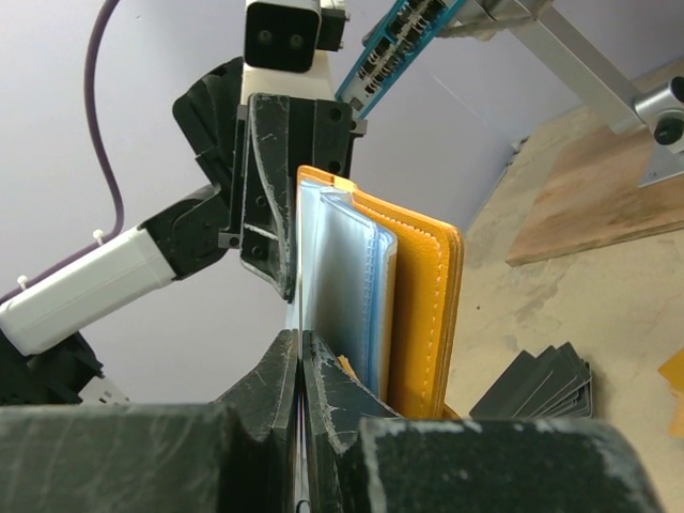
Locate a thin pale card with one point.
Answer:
(299, 278)

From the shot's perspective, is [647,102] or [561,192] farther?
[561,192]

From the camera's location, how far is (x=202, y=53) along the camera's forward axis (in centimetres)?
80.3

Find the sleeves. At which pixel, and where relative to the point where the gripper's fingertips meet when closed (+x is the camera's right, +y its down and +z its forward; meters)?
(343, 290), offset (0.013, -0.020, -0.028)

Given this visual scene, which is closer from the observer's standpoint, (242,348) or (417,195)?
(242,348)

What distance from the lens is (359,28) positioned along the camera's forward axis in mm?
881

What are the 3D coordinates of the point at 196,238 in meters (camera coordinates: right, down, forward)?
(-0.117, -0.014, 0.364)

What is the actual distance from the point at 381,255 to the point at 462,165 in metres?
0.891

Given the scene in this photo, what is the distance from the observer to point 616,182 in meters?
0.545

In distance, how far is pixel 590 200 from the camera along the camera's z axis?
56.2cm

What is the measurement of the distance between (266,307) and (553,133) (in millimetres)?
572

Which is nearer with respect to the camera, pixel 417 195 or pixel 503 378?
pixel 503 378

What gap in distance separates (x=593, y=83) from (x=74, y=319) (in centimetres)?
54.0

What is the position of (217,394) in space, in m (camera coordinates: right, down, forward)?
(-0.214, 0.237, 0.776)

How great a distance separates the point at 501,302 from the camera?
0.602 meters

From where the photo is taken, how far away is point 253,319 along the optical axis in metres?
0.802

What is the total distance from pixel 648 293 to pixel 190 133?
1.332ft

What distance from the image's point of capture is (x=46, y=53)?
28.17 inches

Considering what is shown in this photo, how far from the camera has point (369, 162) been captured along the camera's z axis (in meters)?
0.888
